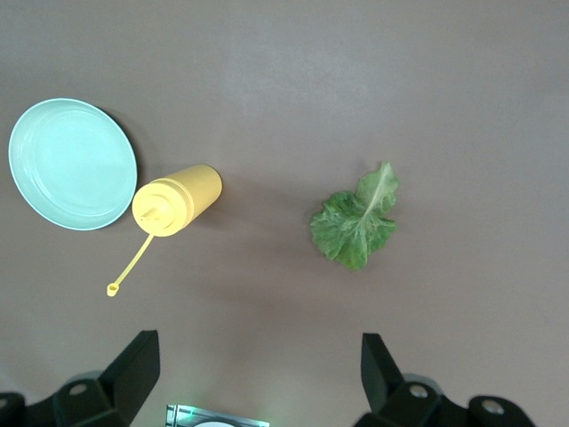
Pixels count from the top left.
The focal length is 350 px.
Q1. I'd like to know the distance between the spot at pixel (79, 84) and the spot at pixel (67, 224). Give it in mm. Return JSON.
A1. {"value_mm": 217}

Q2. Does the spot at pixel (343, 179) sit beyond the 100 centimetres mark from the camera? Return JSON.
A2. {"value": false}

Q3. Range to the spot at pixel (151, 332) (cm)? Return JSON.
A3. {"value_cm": 14.4}

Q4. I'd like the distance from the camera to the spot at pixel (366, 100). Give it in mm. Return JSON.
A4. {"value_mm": 487}

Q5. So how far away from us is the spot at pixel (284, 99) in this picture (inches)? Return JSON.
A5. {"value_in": 19.4}

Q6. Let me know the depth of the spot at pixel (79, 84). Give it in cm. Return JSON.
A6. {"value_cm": 50.8}

